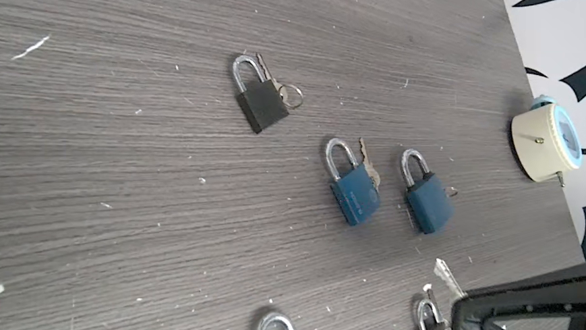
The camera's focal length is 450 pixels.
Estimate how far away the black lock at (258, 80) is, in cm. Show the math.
Real span ≈ 5.3 cm
Opposite edges: (243, 54), (281, 118)
Apparent span = sqrt((281 - 243)^2 + (118 - 54)^2) = 74 px
Depth = focal length * real span / apparent span = 450 * 5.3 / 74 = 32.2 cm
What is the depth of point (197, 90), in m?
0.298
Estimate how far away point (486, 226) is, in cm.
48.4
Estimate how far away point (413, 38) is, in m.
0.498
